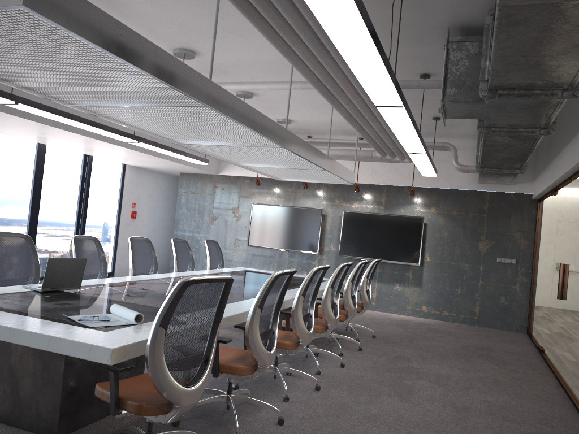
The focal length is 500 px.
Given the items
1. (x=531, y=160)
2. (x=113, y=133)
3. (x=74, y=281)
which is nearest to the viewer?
(x=74, y=281)

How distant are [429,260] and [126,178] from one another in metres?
6.79

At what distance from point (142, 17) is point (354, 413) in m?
4.12

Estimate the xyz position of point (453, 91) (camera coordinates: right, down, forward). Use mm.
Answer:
(1416, -1084, 4339)

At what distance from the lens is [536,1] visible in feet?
8.08

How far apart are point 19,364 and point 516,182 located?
8618 millimetres

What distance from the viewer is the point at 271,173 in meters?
7.94

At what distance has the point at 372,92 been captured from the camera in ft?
11.4

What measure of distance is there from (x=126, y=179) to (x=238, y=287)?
6.69m

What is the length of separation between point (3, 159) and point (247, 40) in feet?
18.1

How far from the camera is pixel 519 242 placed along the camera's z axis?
920cm

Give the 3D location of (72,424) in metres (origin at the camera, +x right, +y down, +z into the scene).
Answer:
(-1.39, 1.34, 3.23)

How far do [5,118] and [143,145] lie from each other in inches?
69.8

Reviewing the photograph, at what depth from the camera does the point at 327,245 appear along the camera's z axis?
10.4 meters

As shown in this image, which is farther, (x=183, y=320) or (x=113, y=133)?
(x=113, y=133)

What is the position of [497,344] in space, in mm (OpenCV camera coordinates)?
(3190, 1966, 7698)

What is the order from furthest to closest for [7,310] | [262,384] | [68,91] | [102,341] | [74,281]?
[262,384] > [74,281] > [68,91] > [7,310] > [102,341]

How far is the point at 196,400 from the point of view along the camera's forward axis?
274 cm

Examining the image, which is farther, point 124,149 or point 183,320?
point 124,149

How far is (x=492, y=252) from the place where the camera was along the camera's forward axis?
935 cm

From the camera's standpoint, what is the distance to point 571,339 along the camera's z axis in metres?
5.43

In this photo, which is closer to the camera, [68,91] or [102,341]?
[102,341]

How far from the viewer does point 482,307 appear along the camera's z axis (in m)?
9.35
